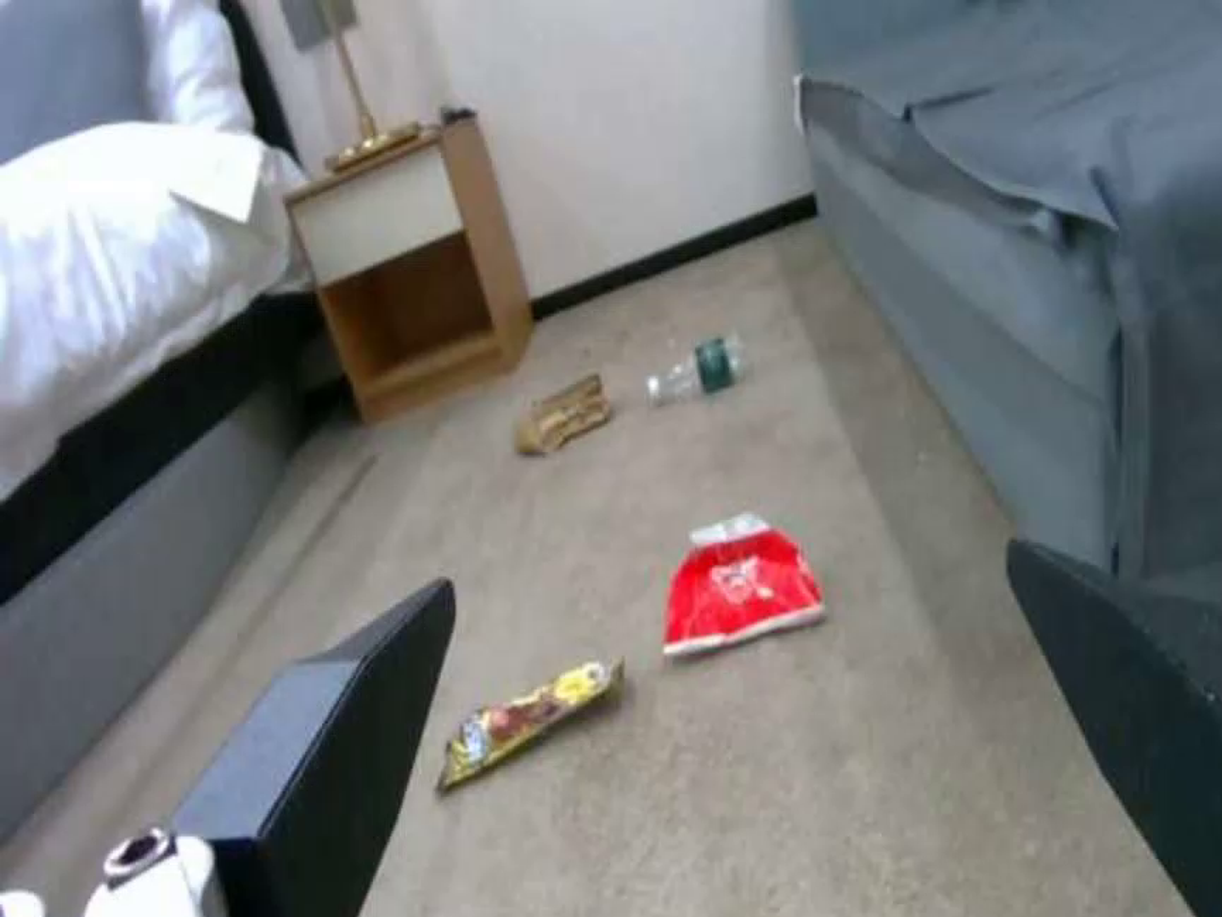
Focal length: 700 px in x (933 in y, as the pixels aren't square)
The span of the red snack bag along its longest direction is 0.145 meters.
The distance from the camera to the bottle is 1.206 meters.
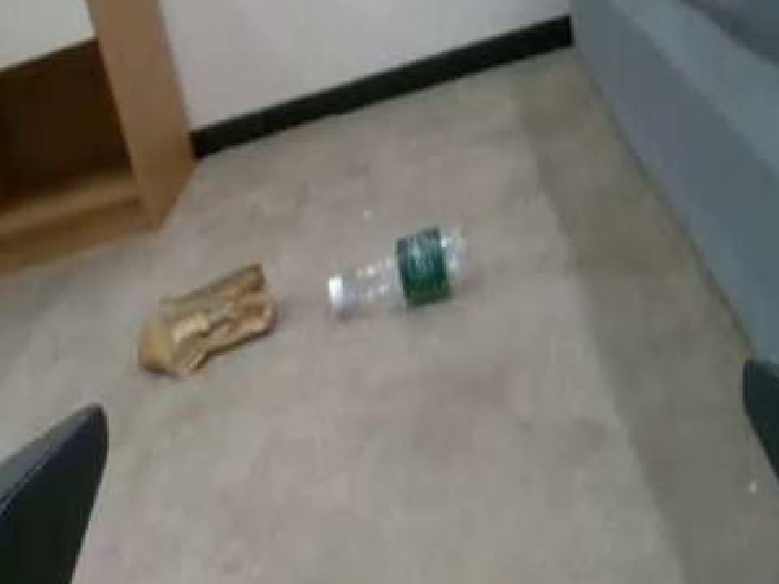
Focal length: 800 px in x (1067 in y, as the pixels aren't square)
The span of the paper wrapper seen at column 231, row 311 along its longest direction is 0.177 meters.
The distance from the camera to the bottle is 0.957 meters.
